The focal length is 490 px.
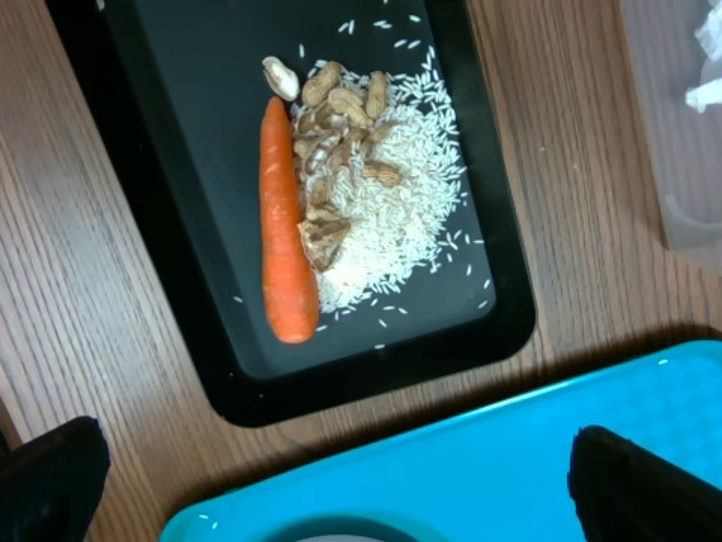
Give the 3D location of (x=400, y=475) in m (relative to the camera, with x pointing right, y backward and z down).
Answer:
(0.027, -0.330, 0.138)

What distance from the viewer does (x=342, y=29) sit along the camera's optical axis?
263mm

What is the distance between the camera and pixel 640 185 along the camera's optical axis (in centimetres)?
29.1

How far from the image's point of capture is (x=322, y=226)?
261 millimetres

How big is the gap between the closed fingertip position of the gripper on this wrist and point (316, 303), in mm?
182

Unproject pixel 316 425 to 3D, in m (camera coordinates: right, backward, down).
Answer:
(-0.029, -0.322, 0.102)

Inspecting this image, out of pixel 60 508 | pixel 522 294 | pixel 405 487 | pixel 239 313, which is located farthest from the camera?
pixel 405 487

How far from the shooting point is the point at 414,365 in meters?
0.293

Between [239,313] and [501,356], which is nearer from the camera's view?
[501,356]

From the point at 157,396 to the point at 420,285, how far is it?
185mm

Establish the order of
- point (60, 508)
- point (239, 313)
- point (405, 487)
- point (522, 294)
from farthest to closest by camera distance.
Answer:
point (405, 487) → point (239, 313) → point (522, 294) → point (60, 508)

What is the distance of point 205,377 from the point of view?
27.8 centimetres

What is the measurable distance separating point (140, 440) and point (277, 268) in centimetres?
16.3

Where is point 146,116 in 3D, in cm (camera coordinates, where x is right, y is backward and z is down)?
(-12.1, -27.0, -8.7)

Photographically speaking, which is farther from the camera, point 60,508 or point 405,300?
point 405,300

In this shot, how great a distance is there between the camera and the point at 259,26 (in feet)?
0.857

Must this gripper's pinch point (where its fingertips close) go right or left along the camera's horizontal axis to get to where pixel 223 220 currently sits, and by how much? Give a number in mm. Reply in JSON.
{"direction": "left", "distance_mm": 76}

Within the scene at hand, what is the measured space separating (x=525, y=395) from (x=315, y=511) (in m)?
0.163

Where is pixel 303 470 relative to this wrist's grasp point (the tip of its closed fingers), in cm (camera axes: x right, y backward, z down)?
(-3.3, -22.2, 9.6)

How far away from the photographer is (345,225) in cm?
26.3

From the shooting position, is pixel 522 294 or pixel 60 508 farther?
pixel 522 294

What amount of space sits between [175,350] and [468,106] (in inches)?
8.94

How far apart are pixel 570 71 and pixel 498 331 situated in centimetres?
15.2

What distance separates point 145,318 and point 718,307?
35.8 centimetres

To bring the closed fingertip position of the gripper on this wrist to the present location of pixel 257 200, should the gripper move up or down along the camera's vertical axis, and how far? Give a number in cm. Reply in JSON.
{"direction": "up", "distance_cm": 7.5}

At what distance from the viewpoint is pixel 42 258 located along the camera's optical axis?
28.9cm

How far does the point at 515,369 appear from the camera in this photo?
0.316 m
